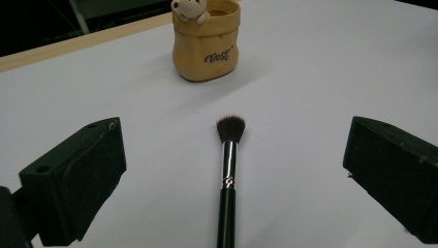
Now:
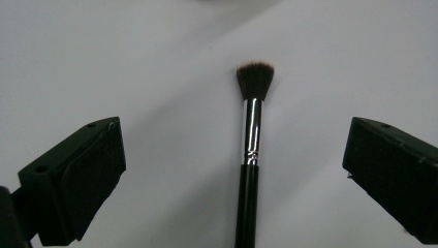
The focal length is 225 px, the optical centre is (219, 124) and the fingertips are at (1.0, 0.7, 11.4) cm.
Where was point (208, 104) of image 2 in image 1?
[193, 149]
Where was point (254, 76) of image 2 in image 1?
[229, 124]
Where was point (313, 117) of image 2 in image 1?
[280, 154]
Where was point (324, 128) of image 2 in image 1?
[291, 162]
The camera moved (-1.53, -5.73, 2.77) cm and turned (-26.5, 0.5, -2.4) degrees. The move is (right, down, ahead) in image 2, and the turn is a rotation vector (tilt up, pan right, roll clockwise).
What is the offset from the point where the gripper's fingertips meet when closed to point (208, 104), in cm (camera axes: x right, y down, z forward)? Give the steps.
Same point in image 1: (193, 149)
Lens distortion: small
Without the rotation = (193, 149) rotated by (26.5, -0.5, 2.4) degrees = (191, 40)
Disparity in y = 40 - 104 = -64 px
Pixels from centre = 40 - 124 = -84 px
Depth = (focal length * move down - pixels from centre * move ahead) / disparity = (225 * (-5.73) - (-84) * 2.77) / (-64) = (-1289.25 - (-232.68)) / (-64) = -1056.57 / (-64) = 16.5 cm
Right of the camera = (x - centre x) * depth / focal length = (208 - 219) * 16.5 / 225 = -0.8 cm
Down from the camera = (y - centre y) * depth / focal length = (104 - 124) * 16.5 / 225 = -1.5 cm
From the fingertips = (right, down, depth) - fingertips = (-0.8, -1.5, 16.5) - (1.0, 0.7, 11.4) = (-1.8, -2.2, 5.1) cm
Between the fingers? no
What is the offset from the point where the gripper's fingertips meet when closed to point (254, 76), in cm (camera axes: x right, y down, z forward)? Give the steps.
Same point in image 1: (229, 124)
Lens distortion: small
Without the rotation = (229, 124) rotated by (26.5, -0.5, 2.4) degrees = (230, 12)
Disparity in y = 12 - 76 = -64 px
Pixels from centre = 12 - 124 = -112 px
Depth = (focal length * move down - pixels from centre * move ahead) / disparity = (225 * (-5.73) - (-112) * 2.77) / (-64) = (-1289.25 - (-310.24)) / (-64) = -979.01 / (-64) = 15.3 cm
Right of the camera = (x - centre x) * depth / focal length = (254 - 219) * 15.3 / 225 = 2.4 cm
Down from the camera = (y - centre y) * depth / focal length = (76 - 124) * 15.3 / 225 = -3.3 cm
From the fingertips = (right, down, depth) - fingertips = (2.4, -3.3, 15.3) - (1.0, 0.7, 11.4) = (1.4, -4.0, 3.9) cm
Between the fingers? no
